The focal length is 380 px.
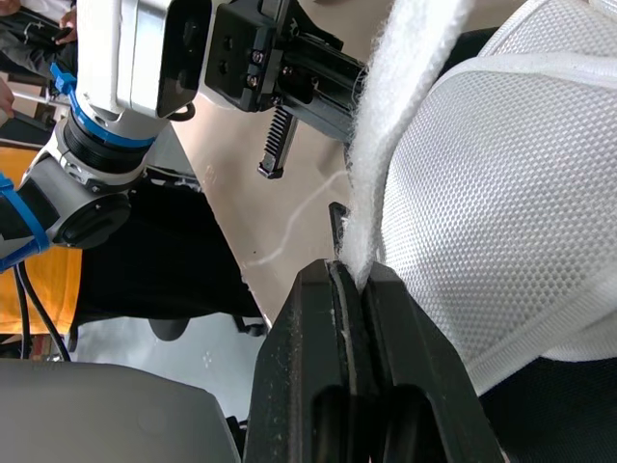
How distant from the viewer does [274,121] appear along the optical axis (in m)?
0.20

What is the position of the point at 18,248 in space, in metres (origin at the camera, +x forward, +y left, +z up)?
(0.277, 0.214, -0.009)

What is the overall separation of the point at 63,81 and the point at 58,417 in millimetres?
205

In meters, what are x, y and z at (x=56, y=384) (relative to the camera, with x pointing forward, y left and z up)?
(0.231, 0.155, -0.091)

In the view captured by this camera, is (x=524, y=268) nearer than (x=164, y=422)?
Yes

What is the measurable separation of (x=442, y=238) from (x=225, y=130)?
259 mm

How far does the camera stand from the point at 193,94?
0.532ft

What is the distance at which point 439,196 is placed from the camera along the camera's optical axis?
12.0cm

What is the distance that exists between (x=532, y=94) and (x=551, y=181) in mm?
29

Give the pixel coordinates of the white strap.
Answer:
[395,115]

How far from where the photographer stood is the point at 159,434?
0.24 m

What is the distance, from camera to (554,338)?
93 mm

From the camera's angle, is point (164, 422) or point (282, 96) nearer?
point (282, 96)

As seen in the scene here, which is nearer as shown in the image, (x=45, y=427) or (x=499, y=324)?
(x=499, y=324)

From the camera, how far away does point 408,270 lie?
0.12m

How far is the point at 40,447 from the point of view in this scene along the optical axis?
8.01 inches

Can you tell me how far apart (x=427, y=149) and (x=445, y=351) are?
8.3cm

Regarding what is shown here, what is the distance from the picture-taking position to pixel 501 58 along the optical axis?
0.387 ft
